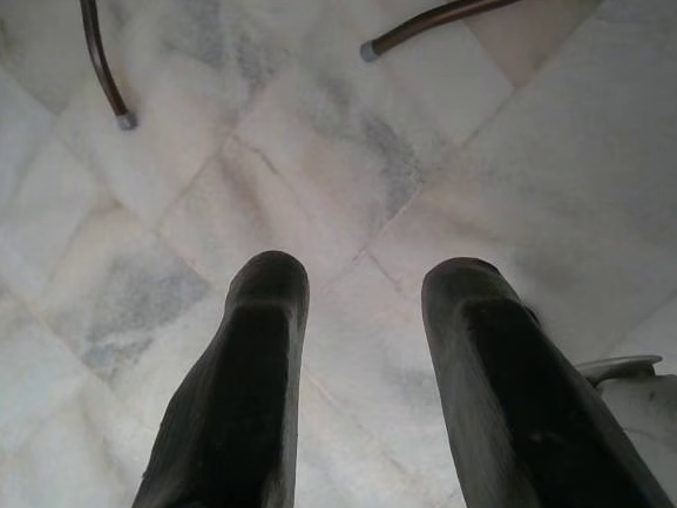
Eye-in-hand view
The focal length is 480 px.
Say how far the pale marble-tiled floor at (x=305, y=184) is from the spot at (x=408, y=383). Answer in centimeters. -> 29.2
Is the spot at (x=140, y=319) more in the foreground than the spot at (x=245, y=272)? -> No.
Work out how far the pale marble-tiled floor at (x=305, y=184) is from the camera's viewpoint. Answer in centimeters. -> 64.3
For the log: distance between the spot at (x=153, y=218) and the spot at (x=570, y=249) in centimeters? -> 56.0
